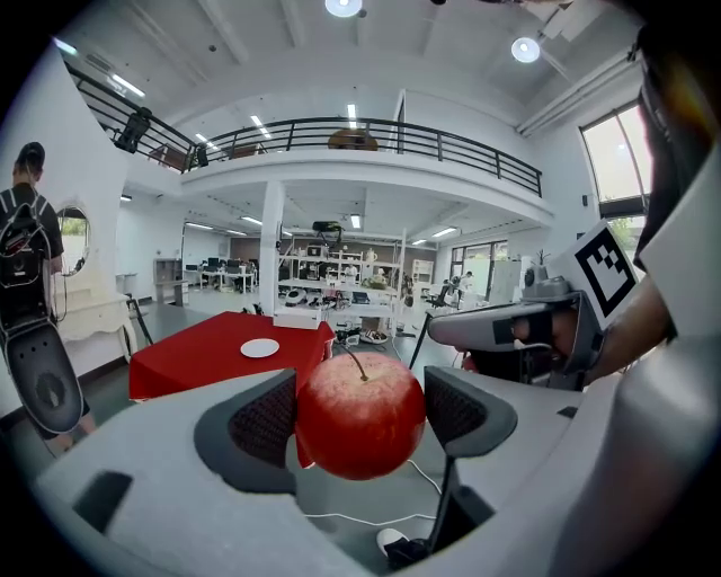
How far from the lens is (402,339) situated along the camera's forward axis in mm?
2569

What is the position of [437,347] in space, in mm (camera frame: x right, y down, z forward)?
(1230, 982, 2500)

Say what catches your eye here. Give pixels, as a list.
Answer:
- apple [361, 414]

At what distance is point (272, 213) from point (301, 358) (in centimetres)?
252.0

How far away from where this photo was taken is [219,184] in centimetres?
226.1

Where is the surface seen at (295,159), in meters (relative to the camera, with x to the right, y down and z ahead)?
(-0.986, -1.931, 2.137)

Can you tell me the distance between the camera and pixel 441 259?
238.95 inches

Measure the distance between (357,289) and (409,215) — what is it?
3.094 metres

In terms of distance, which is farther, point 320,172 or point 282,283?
point 282,283

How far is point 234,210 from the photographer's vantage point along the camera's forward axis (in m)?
4.152

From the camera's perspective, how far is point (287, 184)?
2.427 meters

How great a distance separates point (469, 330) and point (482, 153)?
4.070 m

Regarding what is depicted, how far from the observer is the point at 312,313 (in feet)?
2.985

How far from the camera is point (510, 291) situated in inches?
125.25

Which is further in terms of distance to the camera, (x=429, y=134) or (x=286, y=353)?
(x=429, y=134)

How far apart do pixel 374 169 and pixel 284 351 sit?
2.624 meters

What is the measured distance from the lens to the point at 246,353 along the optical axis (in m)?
0.559

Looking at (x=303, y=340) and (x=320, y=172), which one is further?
(x=320, y=172)
